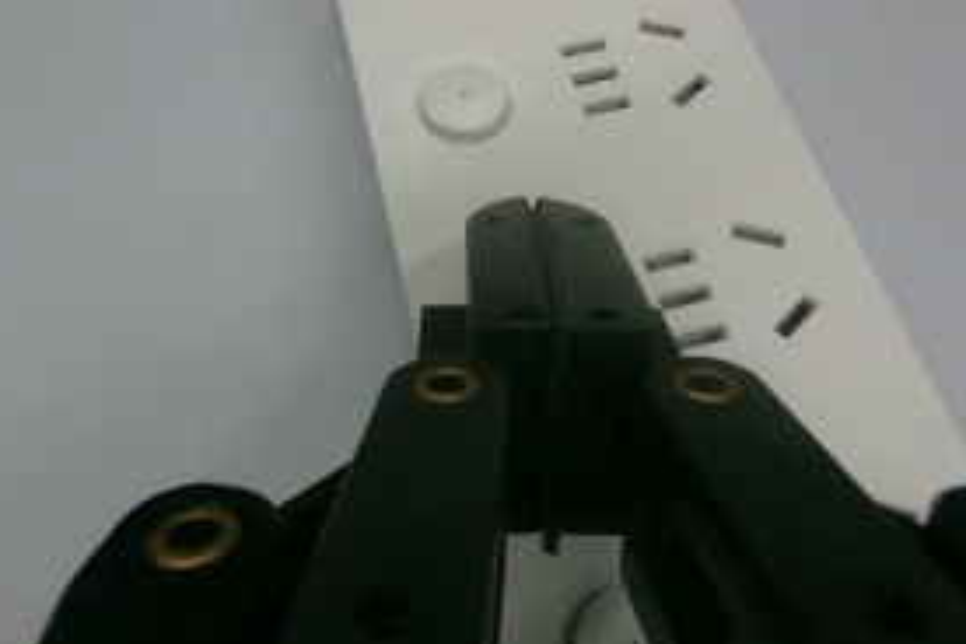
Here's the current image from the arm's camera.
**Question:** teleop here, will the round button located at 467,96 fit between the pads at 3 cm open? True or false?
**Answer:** true

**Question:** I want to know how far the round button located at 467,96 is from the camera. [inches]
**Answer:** Around 4.9 in.

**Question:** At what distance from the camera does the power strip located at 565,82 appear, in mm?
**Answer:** 127 mm or so.

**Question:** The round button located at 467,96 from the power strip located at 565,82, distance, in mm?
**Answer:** Estimated: 17 mm.

